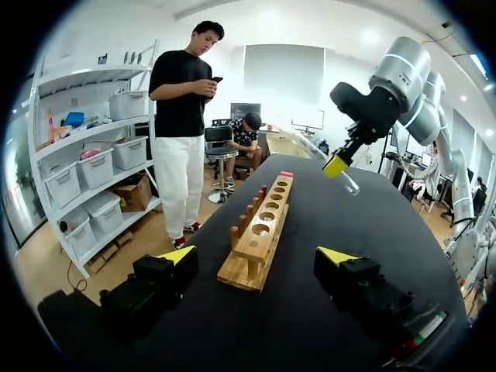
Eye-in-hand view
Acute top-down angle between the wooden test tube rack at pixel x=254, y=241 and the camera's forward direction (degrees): 21 degrees
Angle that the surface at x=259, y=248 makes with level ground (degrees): 3 degrees
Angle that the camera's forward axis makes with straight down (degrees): 65 degrees
